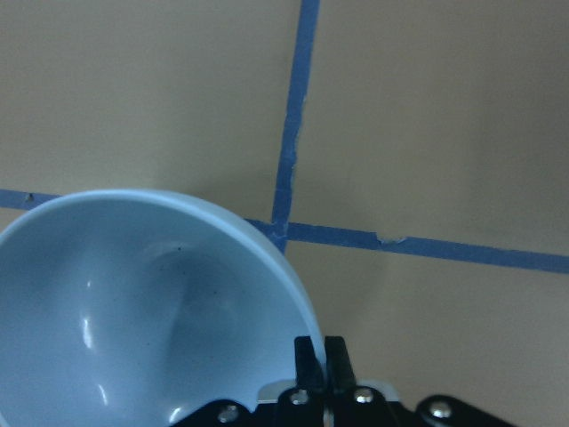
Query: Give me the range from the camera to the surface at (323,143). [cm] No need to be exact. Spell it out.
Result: twenty-two centimetres
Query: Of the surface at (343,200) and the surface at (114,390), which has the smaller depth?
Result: the surface at (114,390)
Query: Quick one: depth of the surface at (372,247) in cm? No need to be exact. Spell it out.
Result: twenty-three centimetres
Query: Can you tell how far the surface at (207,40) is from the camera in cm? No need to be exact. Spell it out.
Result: twenty-two centimetres
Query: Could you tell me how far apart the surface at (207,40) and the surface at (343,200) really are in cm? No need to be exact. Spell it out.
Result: eleven centimetres
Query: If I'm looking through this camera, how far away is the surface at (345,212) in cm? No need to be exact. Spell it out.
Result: twenty-three centimetres
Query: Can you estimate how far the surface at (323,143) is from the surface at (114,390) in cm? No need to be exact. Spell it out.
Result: sixteen centimetres
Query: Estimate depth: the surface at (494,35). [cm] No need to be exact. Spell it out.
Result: twenty-two centimetres
